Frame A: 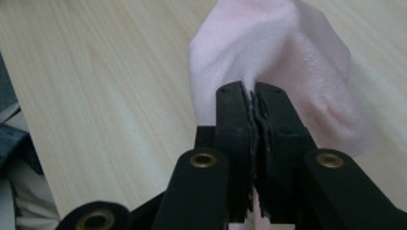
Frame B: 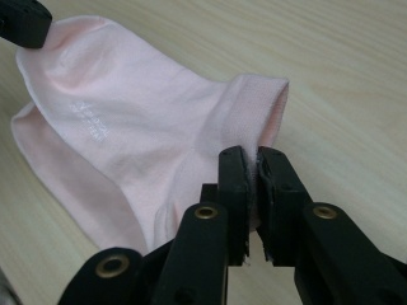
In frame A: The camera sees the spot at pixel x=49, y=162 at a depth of two hundred twenty-five millimetres.
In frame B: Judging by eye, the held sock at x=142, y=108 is one hundred fifty-two millimetres from the camera.
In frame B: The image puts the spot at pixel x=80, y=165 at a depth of two hundred eight millimetres.
